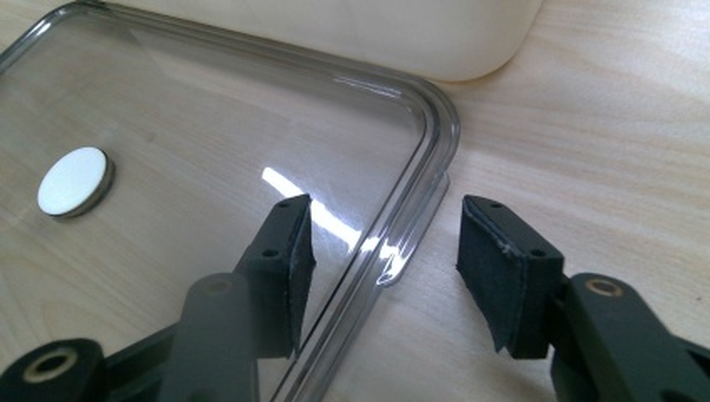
Along the viewing direction, how far away is the spot at pixel 320,111? Roughly is fine.
Answer: From the viewpoint of this photo, the spot at pixel 320,111 is 16 cm away.
distance camera the spot at pixel 24,350
Roughly is fine.
Answer: The z-distance from the camera to the spot at pixel 24,350 is 14 cm.
Tell me the distance between the spot at pixel 320,111 and the spot at pixel 46,188. Roughly is fine.
Answer: Going straight from the spot at pixel 320,111 to the spot at pixel 46,188 covers 13 cm.
10 cm: is the spot at pixel 516,228 farther than that from the camera? Return a boolean.
Answer: false
Estimate the distance between the camera and the spot at pixel 273,178. Roughly is fine.
Answer: The spot at pixel 273,178 sits 15 cm from the camera.
What distance is there between the spot at pixel 24,350 and the spot at pixel 213,158? Roughly is fine.
Answer: A straight line from the spot at pixel 24,350 to the spot at pixel 213,158 would be 10 cm long.
Distance of the spot at pixel 280,77 relative to the spot at pixel 516,228? Roughly is fine.
Answer: Measured point to point, the spot at pixel 516,228 and the spot at pixel 280,77 are 13 cm apart.
Camera-to-spot at pixel 46,188 range? Roughly is fine.
Answer: In this image, the depth of the spot at pixel 46,188 is roughly 17 cm.
